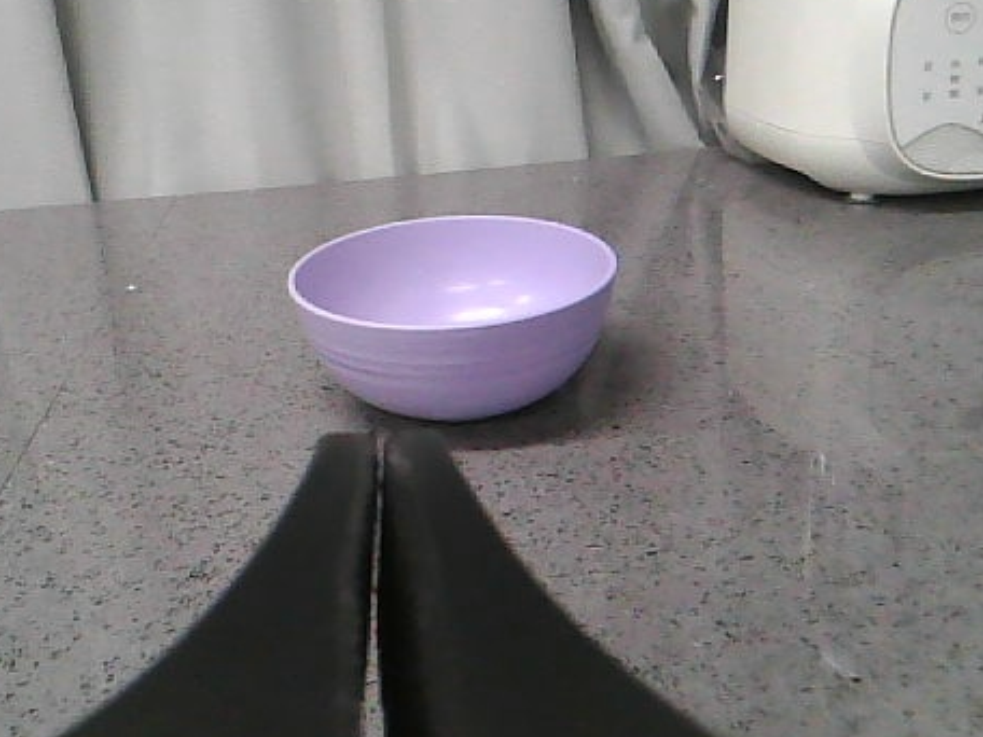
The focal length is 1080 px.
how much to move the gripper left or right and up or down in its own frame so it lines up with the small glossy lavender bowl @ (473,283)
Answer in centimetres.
Right: 4.4 cm, down: 12.6 cm.
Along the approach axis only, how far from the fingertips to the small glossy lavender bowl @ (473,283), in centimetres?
35.6 cm.
